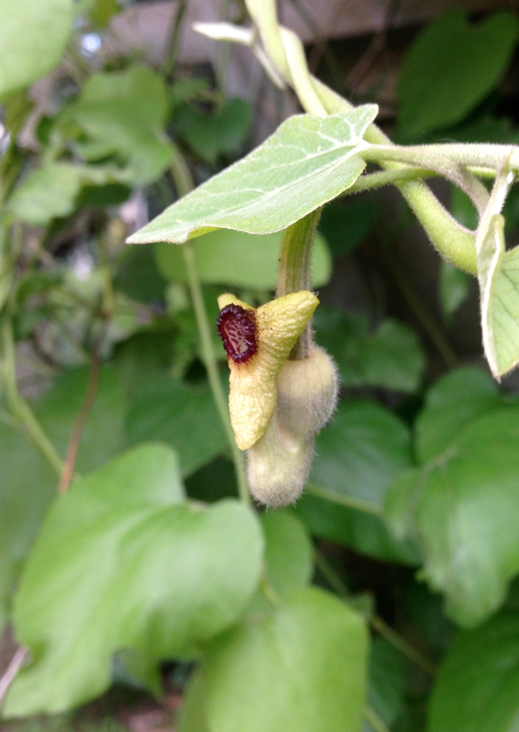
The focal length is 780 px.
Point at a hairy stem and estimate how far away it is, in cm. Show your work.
Position in the image: (415, 195)
Edges: (268, 0), (475, 272)
Size in the image = √((475 - 268)² + (272 - 0)²) = 342 px
Real size ≈ 5.6 cm
Depth = focal length · real size / size in the image = 780 · 5.6 / 342 = 12.8 cm
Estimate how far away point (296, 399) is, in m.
0.141
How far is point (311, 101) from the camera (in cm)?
16.0
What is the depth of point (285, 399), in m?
0.141
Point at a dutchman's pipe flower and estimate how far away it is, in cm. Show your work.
Position in the image: (276, 392)
Edges: (269, 303), (284, 505)
Size in the image = √((284 - 269)² + (505 - 303)²) = 203 px
Real size ≈ 3.6 cm
Depth = focal length · real size / size in the image = 780 · 3.6 / 203 = 13.8 cm
